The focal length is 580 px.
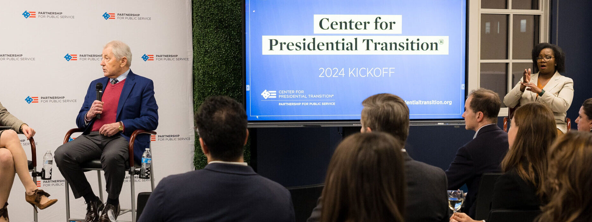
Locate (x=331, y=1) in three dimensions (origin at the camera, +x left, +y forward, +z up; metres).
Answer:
(-0.27, 4.27, 0.81)

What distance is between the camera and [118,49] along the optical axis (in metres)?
4.09

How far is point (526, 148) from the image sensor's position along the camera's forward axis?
2265mm

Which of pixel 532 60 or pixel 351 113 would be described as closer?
pixel 351 113

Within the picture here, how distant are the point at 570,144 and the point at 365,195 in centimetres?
55

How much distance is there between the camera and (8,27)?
449cm

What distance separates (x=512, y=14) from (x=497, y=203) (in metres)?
4.15

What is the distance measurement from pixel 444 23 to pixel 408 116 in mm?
2480

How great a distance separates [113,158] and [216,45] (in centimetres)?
132

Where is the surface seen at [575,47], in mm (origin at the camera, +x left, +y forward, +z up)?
(-2847, 5800, 643)

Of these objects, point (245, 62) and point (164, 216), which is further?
point (245, 62)

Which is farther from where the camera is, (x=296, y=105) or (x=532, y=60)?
(x=532, y=60)

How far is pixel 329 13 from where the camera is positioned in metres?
4.27

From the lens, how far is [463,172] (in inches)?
110

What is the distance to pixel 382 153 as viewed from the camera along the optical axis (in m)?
1.22

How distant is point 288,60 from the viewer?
429 cm

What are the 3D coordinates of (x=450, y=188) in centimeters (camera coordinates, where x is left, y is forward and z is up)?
(-75, 280, -38)

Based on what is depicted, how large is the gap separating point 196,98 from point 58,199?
53.2 inches

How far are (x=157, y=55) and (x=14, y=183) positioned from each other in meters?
1.48

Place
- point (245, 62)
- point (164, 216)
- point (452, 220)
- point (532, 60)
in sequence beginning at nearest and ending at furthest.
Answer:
1. point (164, 216)
2. point (452, 220)
3. point (245, 62)
4. point (532, 60)

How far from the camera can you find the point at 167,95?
490 cm

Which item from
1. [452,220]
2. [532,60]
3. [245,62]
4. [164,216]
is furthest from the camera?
[532,60]

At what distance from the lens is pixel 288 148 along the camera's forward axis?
499 centimetres
